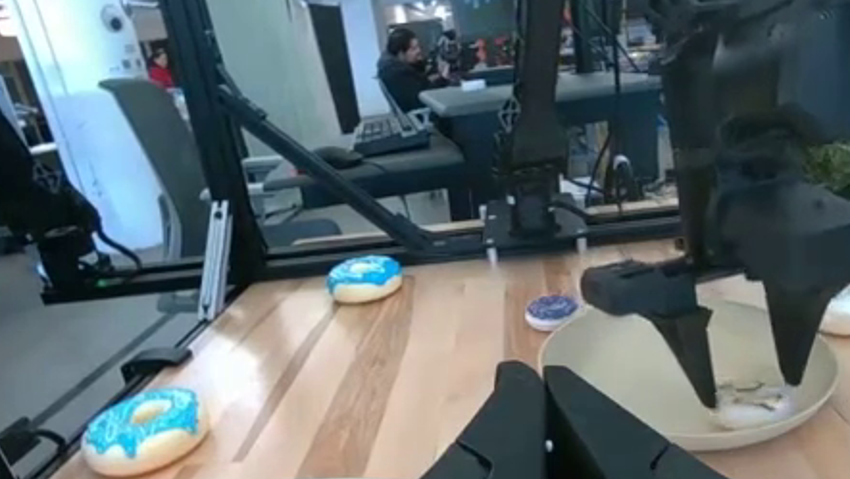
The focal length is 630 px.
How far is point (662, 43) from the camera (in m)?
0.34
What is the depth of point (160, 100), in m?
1.60
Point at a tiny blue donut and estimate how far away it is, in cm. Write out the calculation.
Pixel: (366, 277)
Endpoints: (327, 279), (400, 279)
Apparent size = 400 - 327 = 73 px
True size ≈ 8.0 cm
Depth = focal length * true size / apparent size = 630 * 8.0 / 73 = 69.0 cm
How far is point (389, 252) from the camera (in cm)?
77.3
